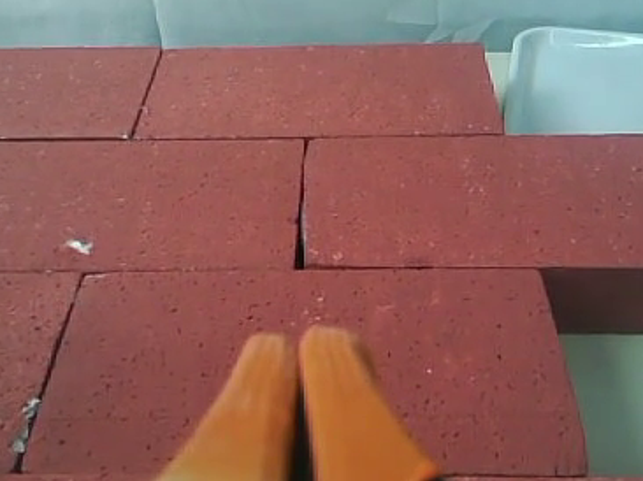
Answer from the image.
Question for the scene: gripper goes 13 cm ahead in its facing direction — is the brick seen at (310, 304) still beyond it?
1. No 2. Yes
2
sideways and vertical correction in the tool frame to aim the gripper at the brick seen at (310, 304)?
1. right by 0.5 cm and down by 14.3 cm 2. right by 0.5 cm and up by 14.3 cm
1
